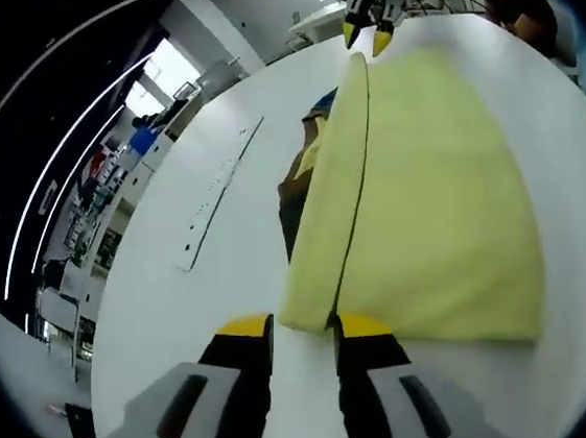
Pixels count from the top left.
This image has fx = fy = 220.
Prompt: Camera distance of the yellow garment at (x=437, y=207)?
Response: Somewhere near 12.0 cm.

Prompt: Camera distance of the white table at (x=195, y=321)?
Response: Somewhere near 19.9 cm.

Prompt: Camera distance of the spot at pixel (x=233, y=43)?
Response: Somewhere near 301.6 cm.

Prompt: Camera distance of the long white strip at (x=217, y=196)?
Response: Somewhere near 29.8 cm.

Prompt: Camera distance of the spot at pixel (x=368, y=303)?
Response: Somewhere near 11.8 cm.

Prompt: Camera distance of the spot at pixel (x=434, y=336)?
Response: Somewhere near 8.8 cm.

